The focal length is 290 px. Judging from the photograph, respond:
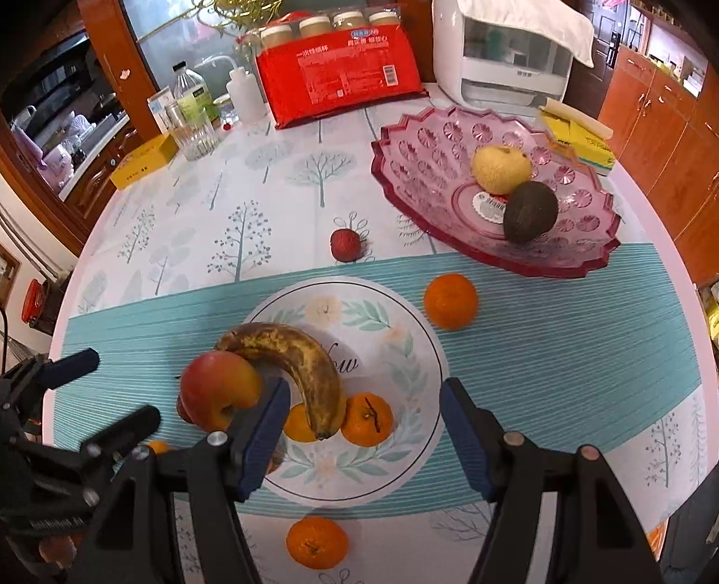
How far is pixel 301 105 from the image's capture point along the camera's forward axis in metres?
0.401

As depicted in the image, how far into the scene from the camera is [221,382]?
0.177m

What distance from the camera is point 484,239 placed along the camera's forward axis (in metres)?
0.272

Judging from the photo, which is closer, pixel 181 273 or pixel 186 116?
pixel 181 273

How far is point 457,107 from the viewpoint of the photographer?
304mm

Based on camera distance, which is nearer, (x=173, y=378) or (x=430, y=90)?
(x=173, y=378)

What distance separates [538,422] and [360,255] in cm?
23.0

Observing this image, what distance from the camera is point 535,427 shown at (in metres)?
0.183

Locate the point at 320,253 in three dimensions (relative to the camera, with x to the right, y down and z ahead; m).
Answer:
(-0.041, -0.040, 0.289)

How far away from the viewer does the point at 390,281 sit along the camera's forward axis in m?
0.264

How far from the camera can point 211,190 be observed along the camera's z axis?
37.9 cm

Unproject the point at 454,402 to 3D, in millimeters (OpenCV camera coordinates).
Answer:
(36, 41, 96)

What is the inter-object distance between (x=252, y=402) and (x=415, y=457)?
0.131 meters

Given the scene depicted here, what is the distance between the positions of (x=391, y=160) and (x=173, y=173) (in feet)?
1.481

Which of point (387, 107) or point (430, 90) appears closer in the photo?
point (387, 107)

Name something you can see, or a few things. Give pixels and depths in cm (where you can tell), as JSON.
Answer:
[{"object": "pink scalloped glass bowl", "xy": [410, 175]}, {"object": "brown-spotted banana", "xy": [294, 354], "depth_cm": 20.3}, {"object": "white leaf-patterned plate", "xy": [410, 322], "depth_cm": 24.3}, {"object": "yellow pear", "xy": [500, 168], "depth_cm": 26.0}, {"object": "dark avocado", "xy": [529, 211], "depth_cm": 23.2}, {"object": "round desk", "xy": [572, 383], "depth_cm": 19.4}]

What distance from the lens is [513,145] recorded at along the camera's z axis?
0.304m

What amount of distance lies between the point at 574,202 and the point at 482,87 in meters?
0.299
